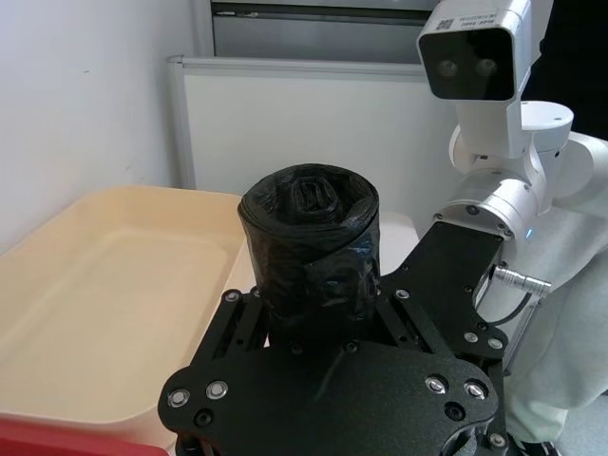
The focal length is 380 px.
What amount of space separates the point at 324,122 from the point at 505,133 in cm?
58.1

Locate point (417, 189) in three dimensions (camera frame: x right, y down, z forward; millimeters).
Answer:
(253, -86, 826)

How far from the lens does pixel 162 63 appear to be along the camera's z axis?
728 millimetres

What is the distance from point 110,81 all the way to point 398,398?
630 mm

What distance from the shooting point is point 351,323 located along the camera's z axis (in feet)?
0.42

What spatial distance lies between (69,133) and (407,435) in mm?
558

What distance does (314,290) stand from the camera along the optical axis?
0.12 m

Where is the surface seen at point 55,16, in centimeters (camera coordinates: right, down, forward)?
(-29.6, -25.4, 44.4)

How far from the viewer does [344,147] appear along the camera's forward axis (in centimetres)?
78.4

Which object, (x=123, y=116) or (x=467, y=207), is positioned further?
(x=123, y=116)

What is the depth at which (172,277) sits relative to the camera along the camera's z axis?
527 millimetres

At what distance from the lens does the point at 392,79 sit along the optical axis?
703 millimetres

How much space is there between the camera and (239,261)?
445mm

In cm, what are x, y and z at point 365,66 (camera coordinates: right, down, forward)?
(11.5, -29.9, 68.9)

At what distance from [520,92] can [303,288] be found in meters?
0.15

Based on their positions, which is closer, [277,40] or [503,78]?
[503,78]

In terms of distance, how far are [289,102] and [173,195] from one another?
30.9 centimetres

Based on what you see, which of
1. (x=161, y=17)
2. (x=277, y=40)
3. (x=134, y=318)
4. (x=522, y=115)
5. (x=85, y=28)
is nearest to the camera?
(x=522, y=115)

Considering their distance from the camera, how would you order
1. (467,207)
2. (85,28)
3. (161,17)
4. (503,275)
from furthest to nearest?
1. (161,17)
2. (85,28)
3. (467,207)
4. (503,275)

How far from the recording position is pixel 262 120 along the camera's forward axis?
76.8 centimetres

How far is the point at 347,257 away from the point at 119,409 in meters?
0.36

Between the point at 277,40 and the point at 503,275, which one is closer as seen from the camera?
the point at 503,275

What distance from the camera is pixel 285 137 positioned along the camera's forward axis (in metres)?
0.78
